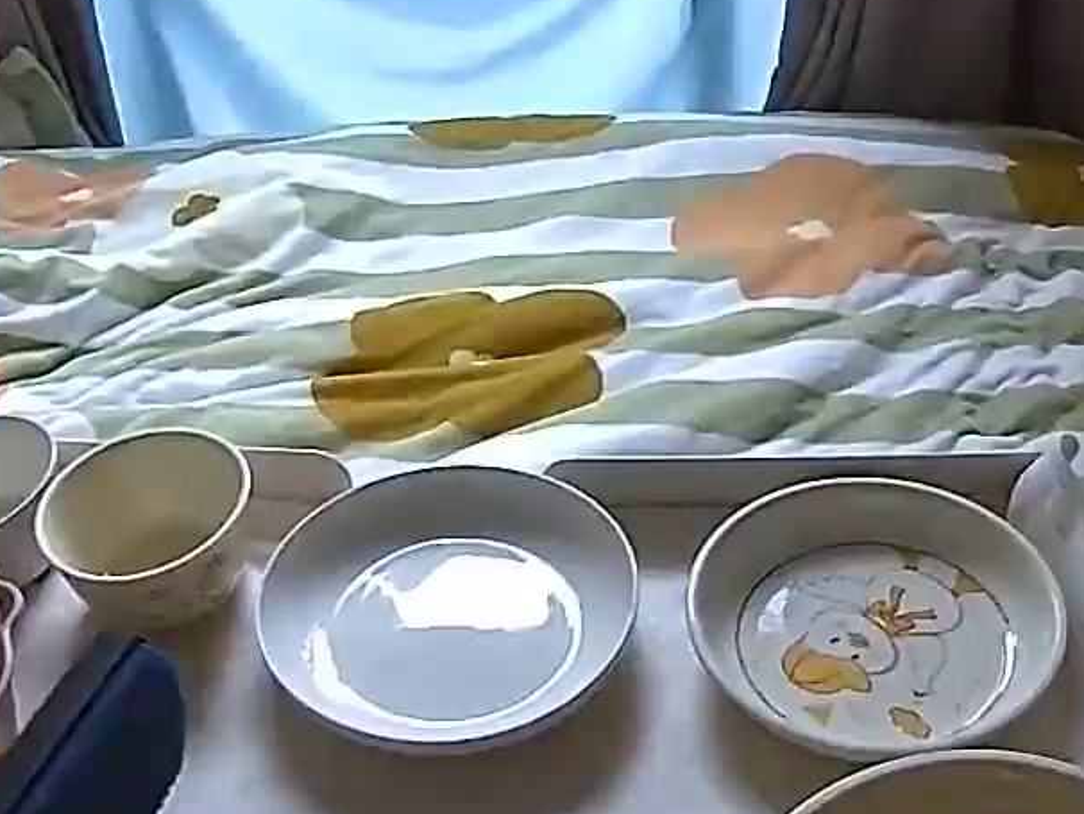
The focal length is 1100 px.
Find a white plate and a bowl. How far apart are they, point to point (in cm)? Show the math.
White plate: at (453, 603), depth ≈ 50.4 cm
Bowl: at (861, 612), depth ≈ 48.7 cm
Gap in the image plane ≈ 19.0 cm
Depth gap = 50.4 - 48.7 = 1.7 cm
Total distance = sqrt(gap in the image plane^2 + depth gap^2) = sqrt(19.0^2 + 1.7^2) = 19.1 cm
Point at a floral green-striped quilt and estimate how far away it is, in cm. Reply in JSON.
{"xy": [532, 288], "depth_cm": 107.8}
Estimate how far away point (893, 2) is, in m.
1.416
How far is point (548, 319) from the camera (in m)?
1.025
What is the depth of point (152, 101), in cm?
165.0
